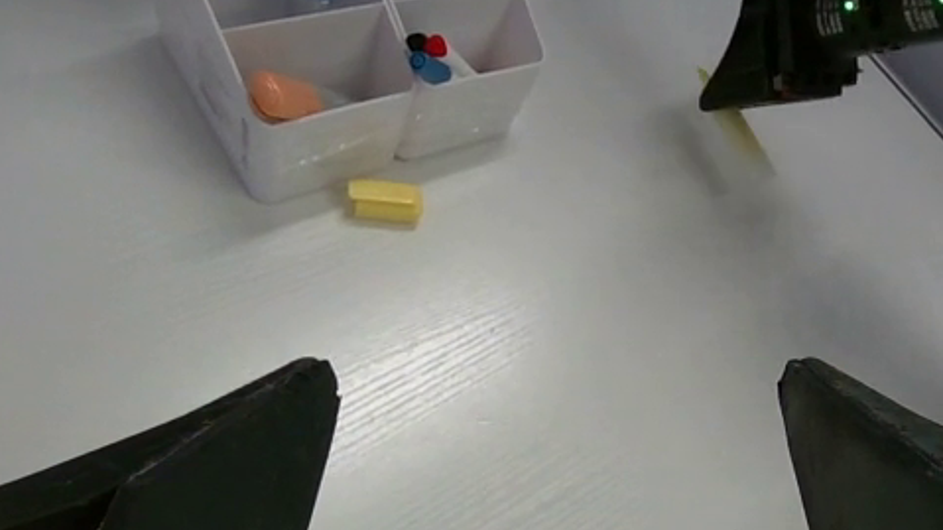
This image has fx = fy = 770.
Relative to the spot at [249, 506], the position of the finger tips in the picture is higher.
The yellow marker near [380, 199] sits 0.330 m from the gripper's fingertips.
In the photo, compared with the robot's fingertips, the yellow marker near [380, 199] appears higher.
